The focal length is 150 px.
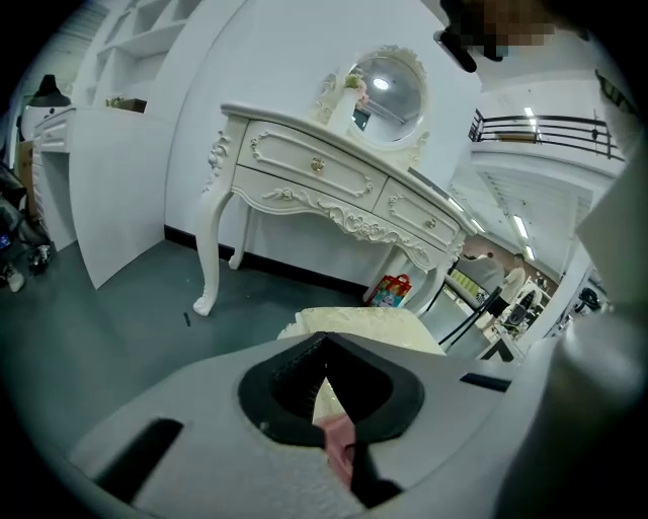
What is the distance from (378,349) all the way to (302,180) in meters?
0.380

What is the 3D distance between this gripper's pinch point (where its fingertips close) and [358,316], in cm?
21.6

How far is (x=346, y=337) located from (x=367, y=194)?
1.324 ft

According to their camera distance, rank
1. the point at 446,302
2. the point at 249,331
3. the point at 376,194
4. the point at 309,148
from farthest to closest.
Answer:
1. the point at 446,302
2. the point at 249,331
3. the point at 376,194
4. the point at 309,148

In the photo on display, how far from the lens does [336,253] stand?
0.970m

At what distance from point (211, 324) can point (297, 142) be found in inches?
28.64

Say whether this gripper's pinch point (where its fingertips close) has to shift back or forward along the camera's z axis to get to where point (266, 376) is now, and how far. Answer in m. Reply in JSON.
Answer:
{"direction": "back", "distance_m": 0.056}

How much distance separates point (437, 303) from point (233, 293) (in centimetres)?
219.3

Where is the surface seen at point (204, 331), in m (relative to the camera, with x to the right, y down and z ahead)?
(-0.483, 0.306, 0.490)

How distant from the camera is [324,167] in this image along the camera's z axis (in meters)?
0.350

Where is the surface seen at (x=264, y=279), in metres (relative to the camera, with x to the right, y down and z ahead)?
(-0.362, 0.140, 0.909)

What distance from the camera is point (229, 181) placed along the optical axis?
35.0 centimetres

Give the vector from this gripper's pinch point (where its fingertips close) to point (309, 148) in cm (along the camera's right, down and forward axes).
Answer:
(-4.0, -31.1, 20.7)

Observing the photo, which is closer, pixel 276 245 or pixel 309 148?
pixel 309 148

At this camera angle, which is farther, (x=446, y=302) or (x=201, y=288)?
(x=446, y=302)

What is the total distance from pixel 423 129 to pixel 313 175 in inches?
31.82

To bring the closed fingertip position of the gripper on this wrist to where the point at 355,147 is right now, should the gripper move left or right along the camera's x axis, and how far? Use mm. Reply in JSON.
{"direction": "right", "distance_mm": 73}

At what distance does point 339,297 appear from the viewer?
3.458 feet

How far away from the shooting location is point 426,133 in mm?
612

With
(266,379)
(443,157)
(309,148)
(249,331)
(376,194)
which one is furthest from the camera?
(443,157)

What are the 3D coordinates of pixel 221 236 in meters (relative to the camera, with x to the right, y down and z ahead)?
(-0.625, -0.124, 0.833)

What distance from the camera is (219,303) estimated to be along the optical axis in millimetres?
632

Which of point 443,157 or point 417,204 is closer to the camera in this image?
point 417,204

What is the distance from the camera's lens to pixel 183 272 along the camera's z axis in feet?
2.164

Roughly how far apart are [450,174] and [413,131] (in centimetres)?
38.6

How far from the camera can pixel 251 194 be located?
1.167 ft

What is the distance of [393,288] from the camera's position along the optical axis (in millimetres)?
885
